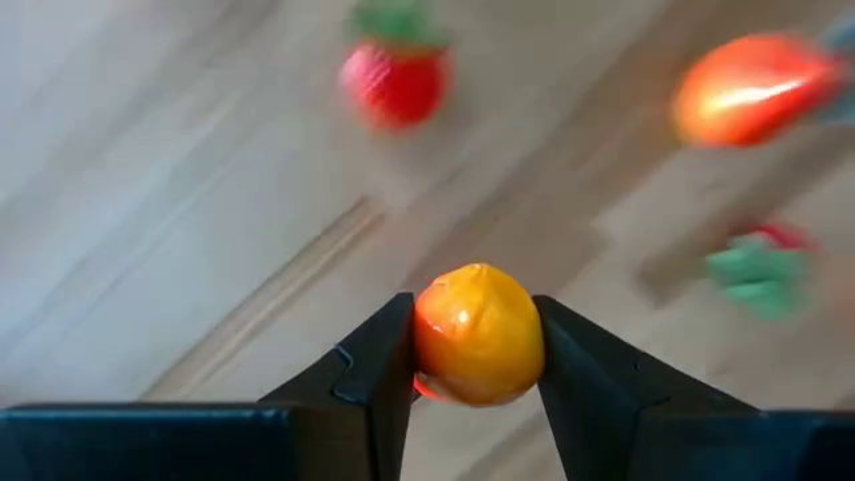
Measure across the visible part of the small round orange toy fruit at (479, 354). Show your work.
Real size: about 3.1 cm
Edge pixels: (479, 263), (479, 405)
Size in the image = 405 - 263 = 142 px
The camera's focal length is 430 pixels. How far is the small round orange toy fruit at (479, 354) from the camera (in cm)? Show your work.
Distance = focal length * real size / size in the image = 430 * 3.1 / 142 = 9.4 cm
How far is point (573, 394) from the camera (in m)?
0.077
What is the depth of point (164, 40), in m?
0.111
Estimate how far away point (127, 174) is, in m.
0.117
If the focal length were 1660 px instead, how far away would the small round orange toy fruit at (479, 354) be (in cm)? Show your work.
Distance = focal length * real size / size in the image = 1660 * 3.1 / 142 = 36.2 cm
